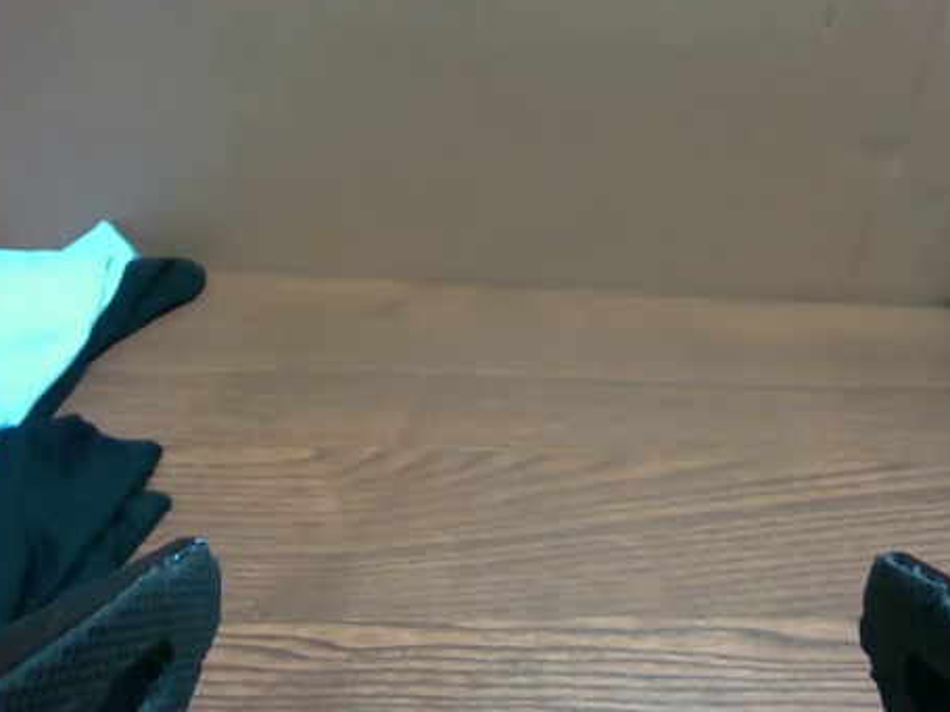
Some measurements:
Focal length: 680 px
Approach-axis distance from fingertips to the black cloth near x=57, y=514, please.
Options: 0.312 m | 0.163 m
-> 0.163 m
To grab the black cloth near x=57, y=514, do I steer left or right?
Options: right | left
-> left
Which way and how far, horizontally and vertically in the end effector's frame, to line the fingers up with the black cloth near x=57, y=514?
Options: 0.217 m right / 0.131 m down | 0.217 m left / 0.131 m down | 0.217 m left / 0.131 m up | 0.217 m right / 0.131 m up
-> 0.217 m left / 0.131 m down
